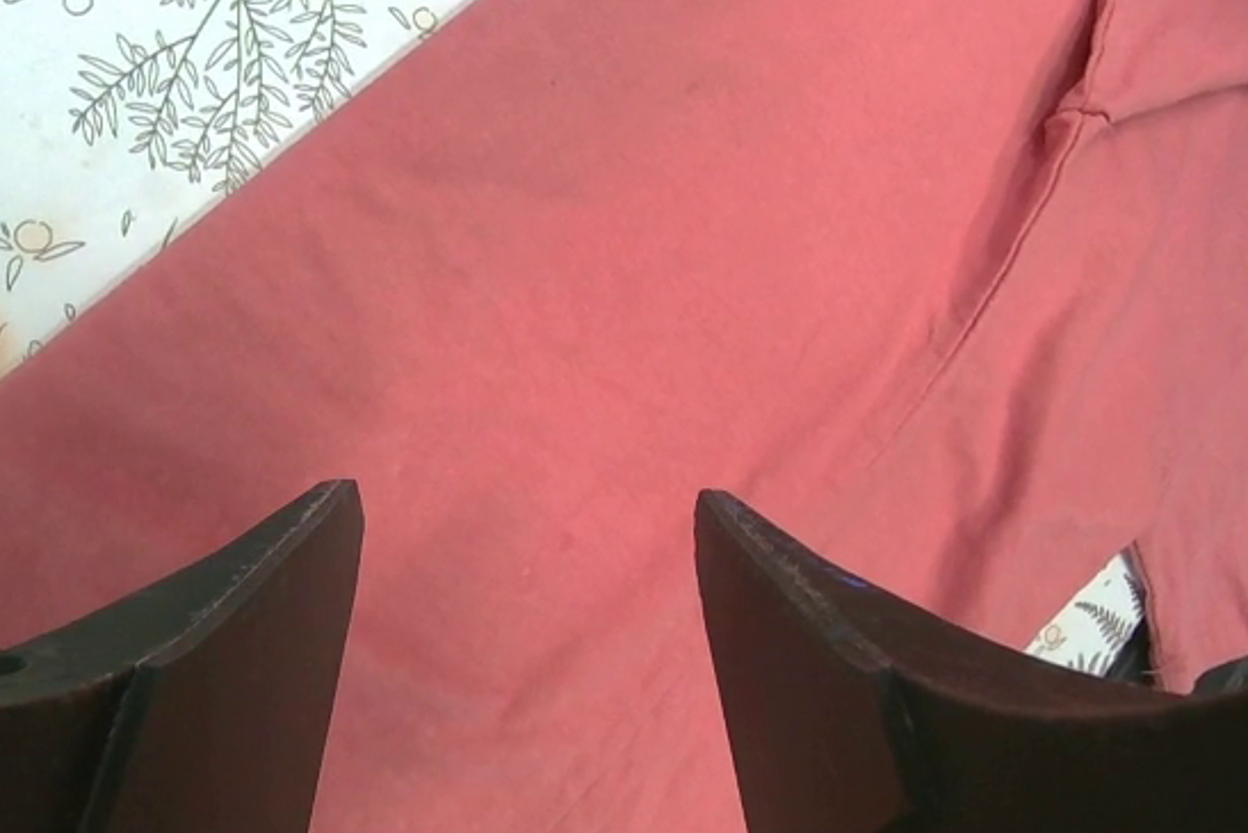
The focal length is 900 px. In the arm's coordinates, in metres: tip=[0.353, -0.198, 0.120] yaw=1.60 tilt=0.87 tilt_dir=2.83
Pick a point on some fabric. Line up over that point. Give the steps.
Fabric: pixel (811, 197)
Going straight down, the gripper lands at: (394, 440)
Gap right in the image ≈ 0.130 m
Gap up in the image ≈ 0.071 m
Image right, in the arm's axes = (cos(yaw), sin(yaw)) = (cos(1.60), sin(1.60)) = (-0.029, 1.000)
Image up, in the arm's axes = (-sin(yaw), cos(yaw)) = (-1.000, -0.029)
Move = gap right × image right + gap up × image up = 0.130 × (-0.029, 1.000) + 0.071 × (-1.000, -0.029) = (-0.075, 0.128) m
Goal = tip + move = (0.353, -0.198) + (-0.075, 0.128) = (0.278, -0.070) m
Distance to move = √((-0.075)² + 0.128²) = 0.148 m
Lined up before moving (within 0.02 m)? 0.148 ≥ 0.02, so no
